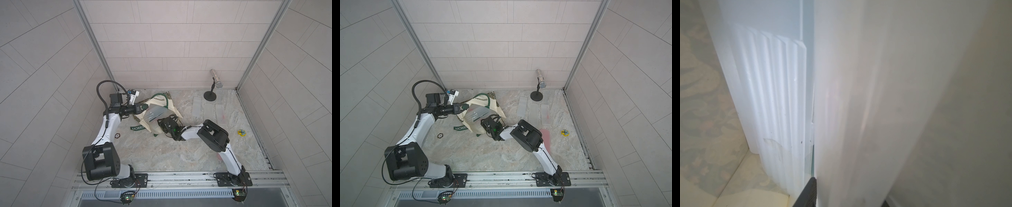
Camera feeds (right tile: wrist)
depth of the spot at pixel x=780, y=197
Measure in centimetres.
The spot at pixel x=780, y=197 sits about 16.7 cm away.
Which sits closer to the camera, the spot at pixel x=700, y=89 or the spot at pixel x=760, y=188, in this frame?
The spot at pixel x=700, y=89 is closer to the camera.
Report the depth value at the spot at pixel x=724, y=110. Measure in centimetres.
That's 15.2 cm.
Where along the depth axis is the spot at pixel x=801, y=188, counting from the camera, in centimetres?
The camera is 14.1 cm from the spot at pixel x=801, y=188.
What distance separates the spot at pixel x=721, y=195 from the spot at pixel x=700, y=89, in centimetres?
That's roughly 13.5 cm.
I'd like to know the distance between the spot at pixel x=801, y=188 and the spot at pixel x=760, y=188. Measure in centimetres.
About 8.0 cm, straight-line.
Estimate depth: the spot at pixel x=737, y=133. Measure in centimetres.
Maybe 17.2 cm.
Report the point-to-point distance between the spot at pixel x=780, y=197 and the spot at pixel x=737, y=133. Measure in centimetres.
It's about 10.7 cm.
